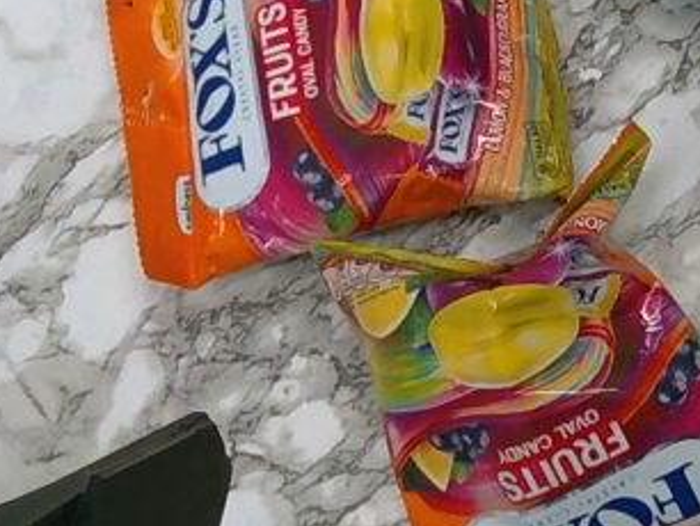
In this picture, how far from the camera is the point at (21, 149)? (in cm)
Its depth is about 39 centimeters.

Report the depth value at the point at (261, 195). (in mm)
About 330 millimeters from the camera.

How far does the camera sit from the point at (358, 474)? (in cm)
Estimated at 33 centimeters.

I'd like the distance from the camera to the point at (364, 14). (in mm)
Maybe 330 millimeters.

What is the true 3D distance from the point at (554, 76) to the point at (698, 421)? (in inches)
It comes to 5 inches.

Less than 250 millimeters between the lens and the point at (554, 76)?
No

